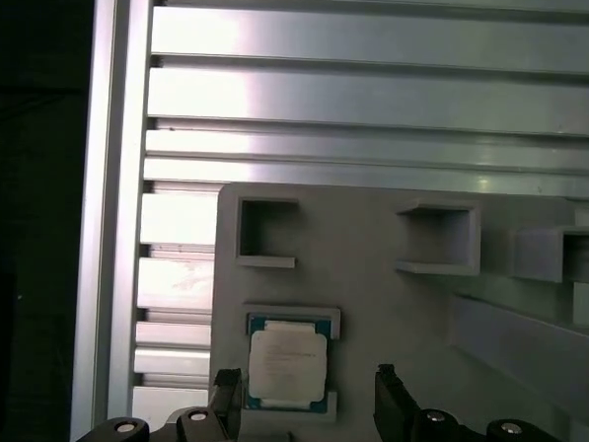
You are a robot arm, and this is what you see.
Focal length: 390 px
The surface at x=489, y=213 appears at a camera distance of 0.24 meters.
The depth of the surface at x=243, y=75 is 0.25 meters.
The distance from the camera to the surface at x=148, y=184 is 0.25 meters.
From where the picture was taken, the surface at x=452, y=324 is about 0.23 meters away.
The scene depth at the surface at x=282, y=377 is 0.22 meters.
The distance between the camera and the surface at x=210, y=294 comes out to 0.24 meters.
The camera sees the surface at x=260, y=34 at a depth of 0.25 meters.
